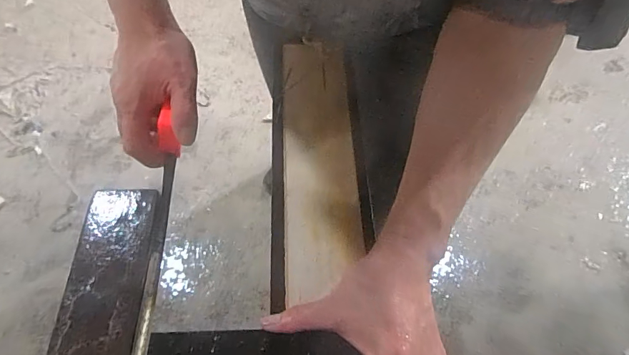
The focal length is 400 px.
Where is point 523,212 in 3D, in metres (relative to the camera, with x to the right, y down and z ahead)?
(0.656, 0.111, 1.243)

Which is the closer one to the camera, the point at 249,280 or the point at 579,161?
the point at 249,280

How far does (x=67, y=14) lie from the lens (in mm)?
1609

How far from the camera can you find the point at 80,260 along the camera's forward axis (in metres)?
0.318

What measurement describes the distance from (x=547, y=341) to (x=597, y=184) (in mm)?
569

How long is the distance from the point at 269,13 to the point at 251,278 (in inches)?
33.70

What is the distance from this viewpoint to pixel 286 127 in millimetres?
426

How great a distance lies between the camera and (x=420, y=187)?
312 millimetres

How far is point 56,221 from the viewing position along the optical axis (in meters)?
1.150

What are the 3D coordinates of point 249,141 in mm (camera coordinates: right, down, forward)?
(-219, -121, 1324)

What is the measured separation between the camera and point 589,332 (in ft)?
3.485

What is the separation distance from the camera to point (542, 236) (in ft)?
3.940

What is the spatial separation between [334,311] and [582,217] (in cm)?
124.7

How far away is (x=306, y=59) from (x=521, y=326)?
0.986 m

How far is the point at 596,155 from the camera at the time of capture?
1.341 metres

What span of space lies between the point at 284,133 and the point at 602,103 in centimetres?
153.0

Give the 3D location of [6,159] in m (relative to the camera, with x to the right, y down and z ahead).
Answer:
(-0.971, -0.055, 1.249)

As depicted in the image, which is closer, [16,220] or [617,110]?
[16,220]

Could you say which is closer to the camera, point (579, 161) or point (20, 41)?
point (579, 161)

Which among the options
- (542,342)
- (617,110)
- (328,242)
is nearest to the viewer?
(328,242)

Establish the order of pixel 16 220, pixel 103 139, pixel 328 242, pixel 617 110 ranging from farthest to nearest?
pixel 617 110, pixel 103 139, pixel 16 220, pixel 328 242

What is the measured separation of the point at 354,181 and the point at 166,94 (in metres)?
0.194

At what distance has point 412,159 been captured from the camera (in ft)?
1.095
